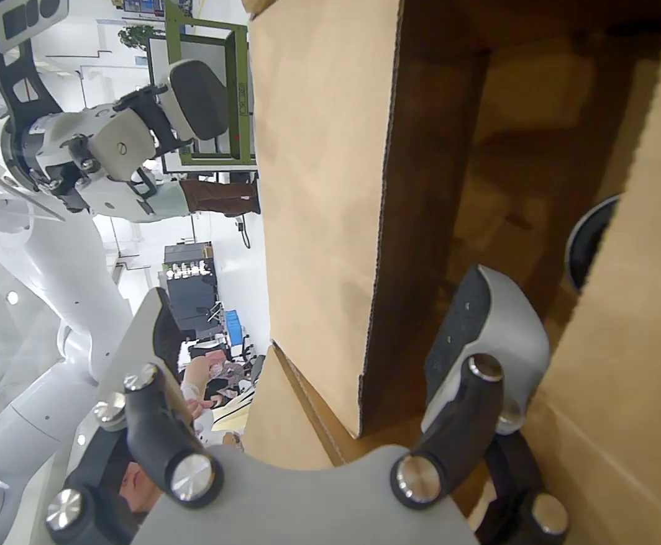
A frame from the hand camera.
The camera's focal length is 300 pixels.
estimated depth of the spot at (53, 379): 0.378 m
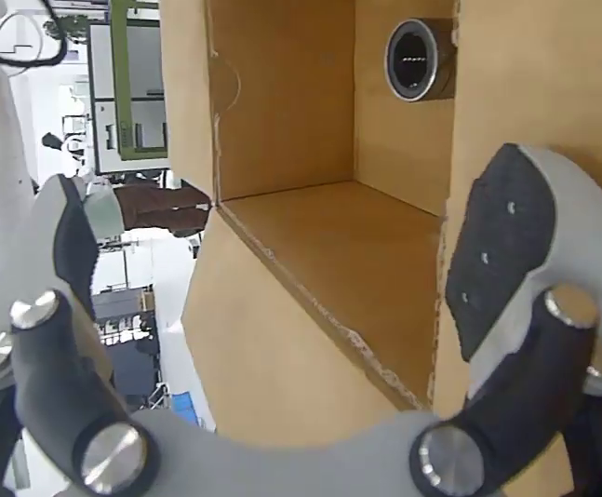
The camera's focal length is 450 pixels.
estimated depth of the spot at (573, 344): 0.073 m
